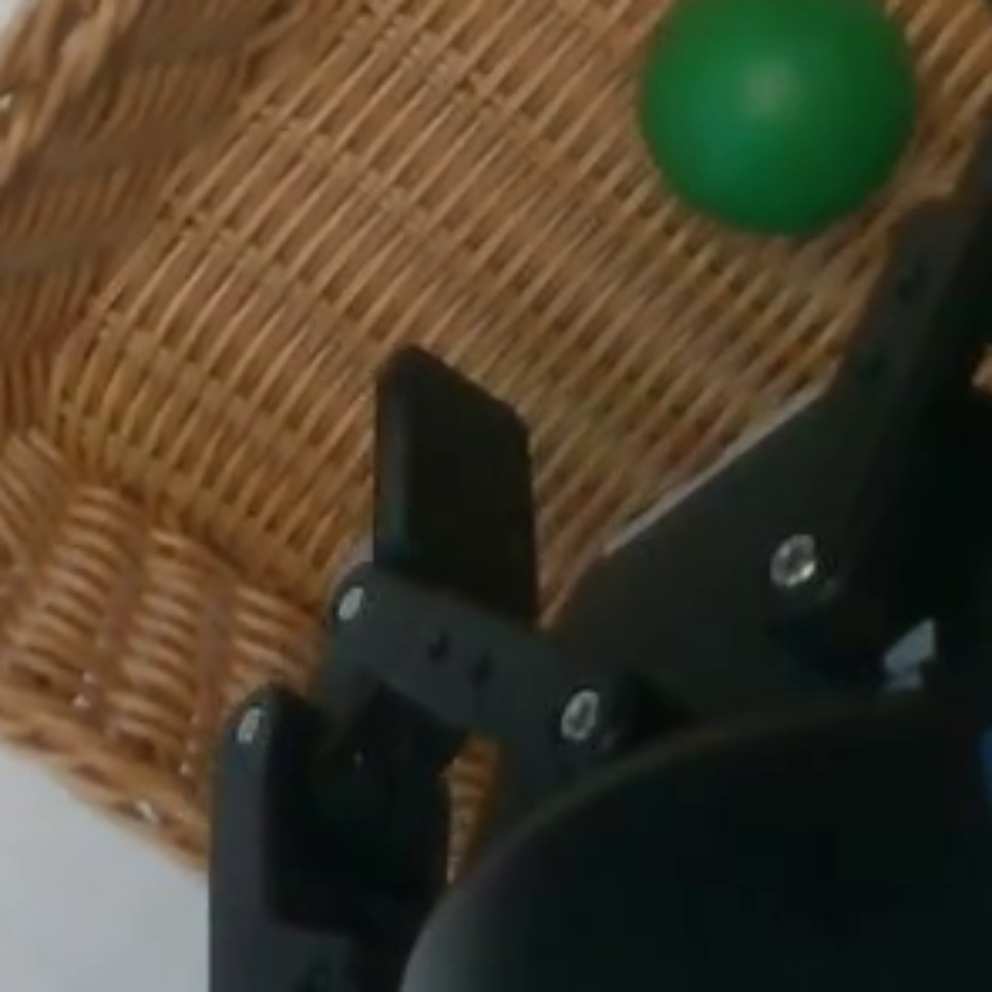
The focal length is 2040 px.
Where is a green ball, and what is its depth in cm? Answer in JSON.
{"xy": [778, 72], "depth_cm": 33.0}
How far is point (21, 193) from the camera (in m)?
0.330
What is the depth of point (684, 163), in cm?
34.2
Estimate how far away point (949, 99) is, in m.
0.356
